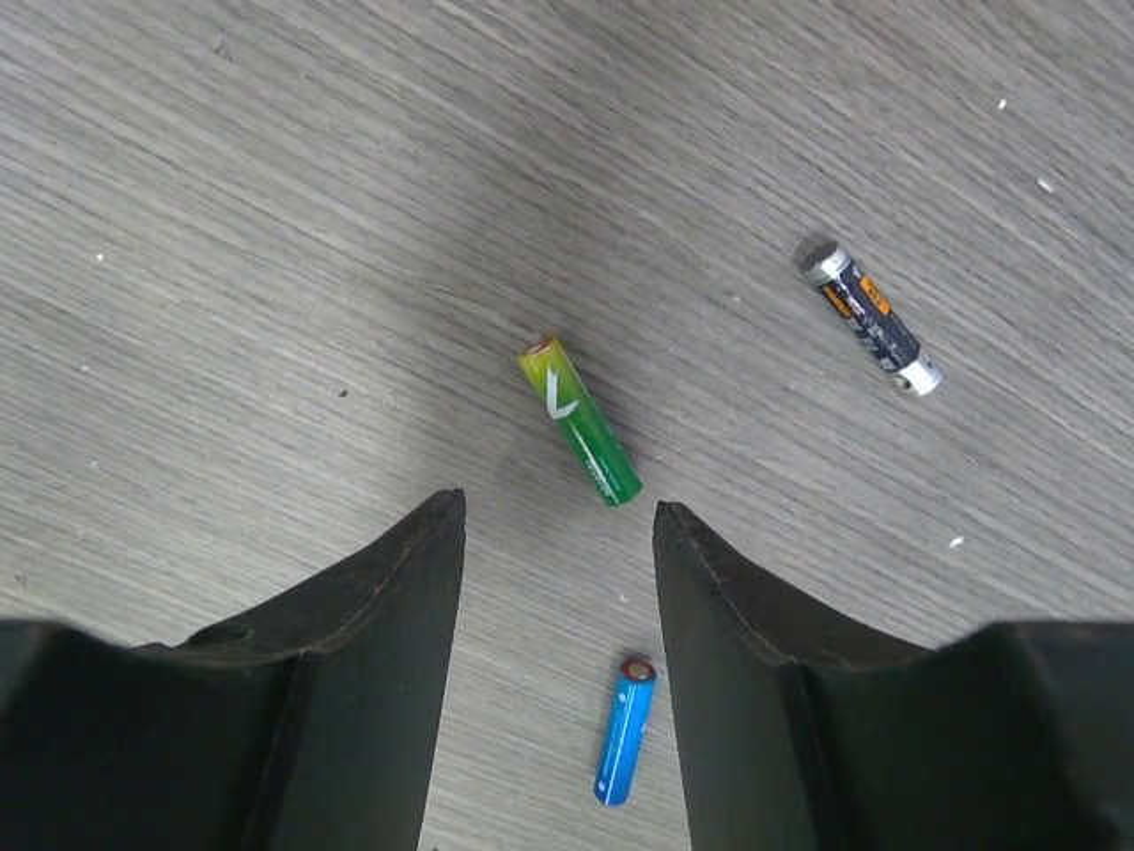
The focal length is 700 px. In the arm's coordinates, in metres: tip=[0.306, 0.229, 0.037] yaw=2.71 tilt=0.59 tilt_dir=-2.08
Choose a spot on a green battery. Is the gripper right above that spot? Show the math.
Green battery: at (580, 444)
Going straight down, the gripper lands at: (553, 473)
Gap right in the image ~ 0.005 m
Gap up in the image ~ 0.010 m
Image right, in the arm's axes = (cos(yaw), sin(yaw)) = (cos(2.71), sin(2.71)) = (-0.908, 0.418)
Image up, in the arm's axes = (-sin(yaw), cos(yaw)) = (-0.418, -0.908)
Move = gap right * image right + gap up * image up = 0.005 * (-0.908, 0.418) + 0.010 * (-0.418, -0.908) = (-0.009, -0.007) m
Target = tip + move = (0.306, 0.229) + (-0.009, -0.007) = (0.297, 0.222) m
Distance to move = sqrt((-0.009)**2 + (-0.007)**2) = 0.011 m
Lined up (within 0.02 m)? 0.011 < 0.02, so yes
